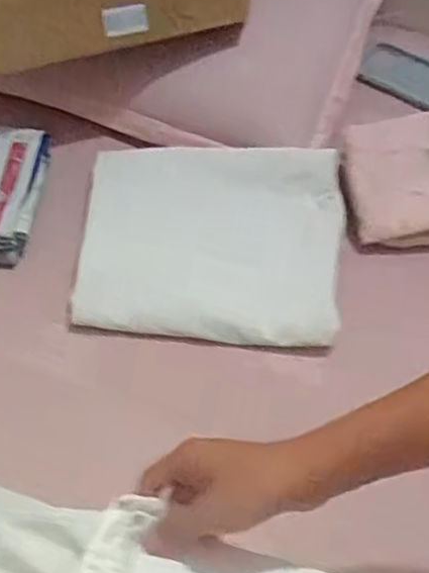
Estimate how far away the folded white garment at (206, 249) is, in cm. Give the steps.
Endpoints: (79, 249), (339, 247)
Actual size ≈ 29.3 cm
Size in pixels = √((339 − 79)² + (249 − 247)²) = 260 px
Focal length ≈ 690 px
Distance = focal length × actual size ÷ size in pixels = 690 × 29.3 ÷ 260 = 77.8 cm
